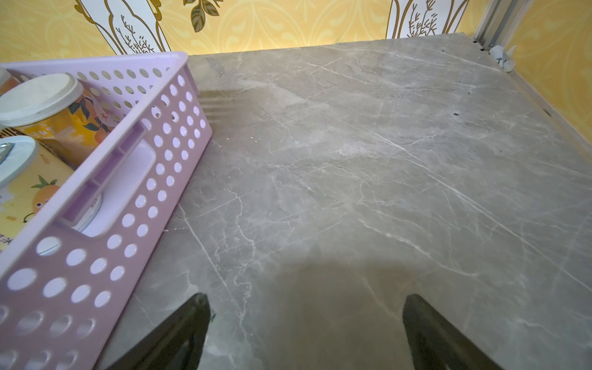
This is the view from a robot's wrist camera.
Relative to the gripper, where exactly is the yellow can at x=66, y=121: left/right, above/below, ahead/behind? Answer: 224 mm left / 51 mm up / 137 mm forward
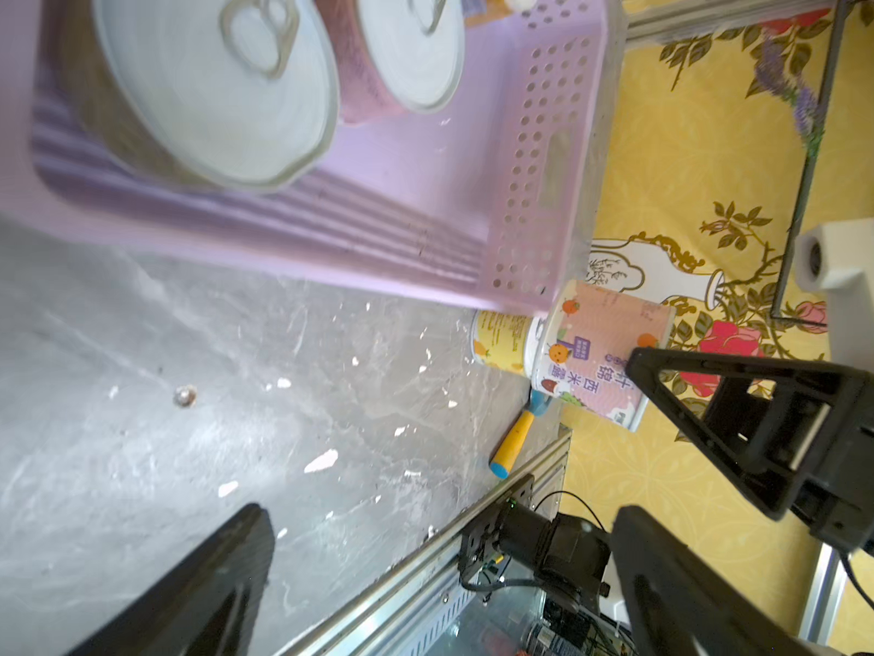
Relative to the gripper, where exactly is the pink can at x=396, y=42: left/right, above/below, ahead/behind? Answer: 19 mm left / 119 mm up / 146 mm forward
